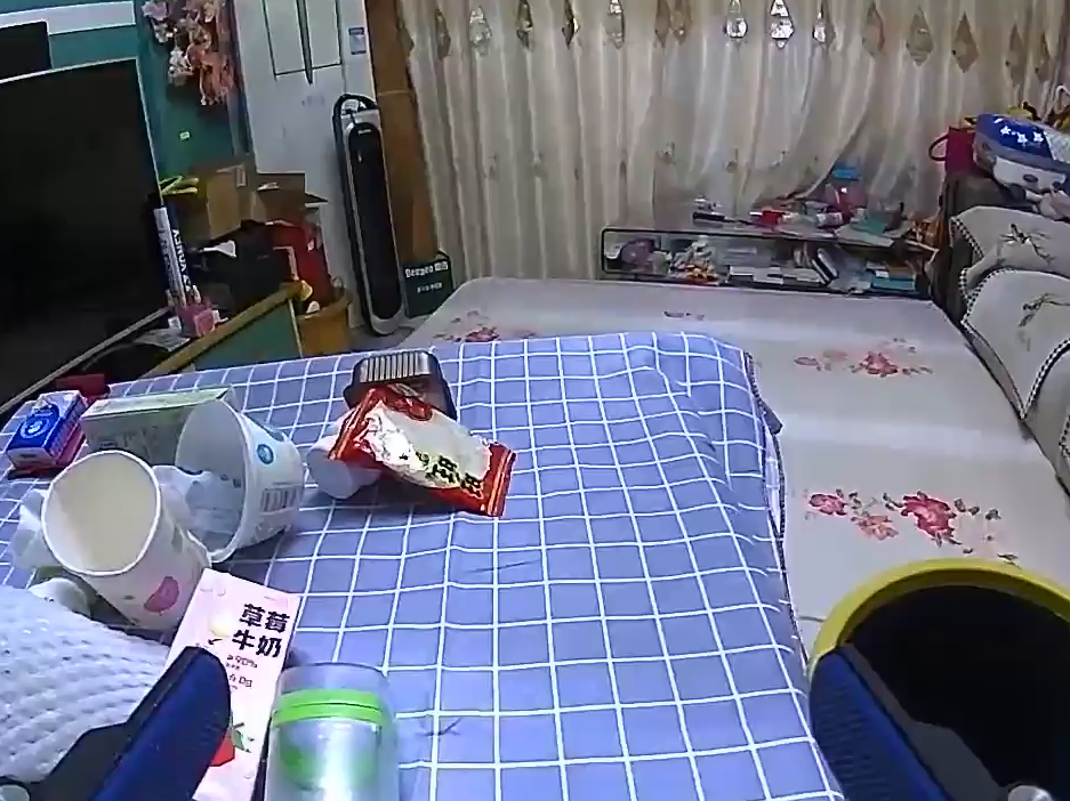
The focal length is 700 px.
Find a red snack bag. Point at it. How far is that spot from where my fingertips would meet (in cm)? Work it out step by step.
Where the fingertips would meet: pixel (524, 653), depth ~ 12.9 cm
Red snack bag: pixel (394, 430), depth ~ 43.5 cm
Ahead = object depth - fingertip depth = 43.5 - 12.9 = 30.6 cm
Right of the fingertips ~ -7.9 cm
Down from the fingertips ~ -5.5 cm
Distance = sqrt(ahead**2 + right**2 + down**2) = sqrt(30.6**2 + (-7.9)**2 + (-5.5)**2) = 32.1 cm
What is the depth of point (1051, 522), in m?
1.11
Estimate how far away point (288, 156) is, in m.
2.42
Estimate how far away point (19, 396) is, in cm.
154.1
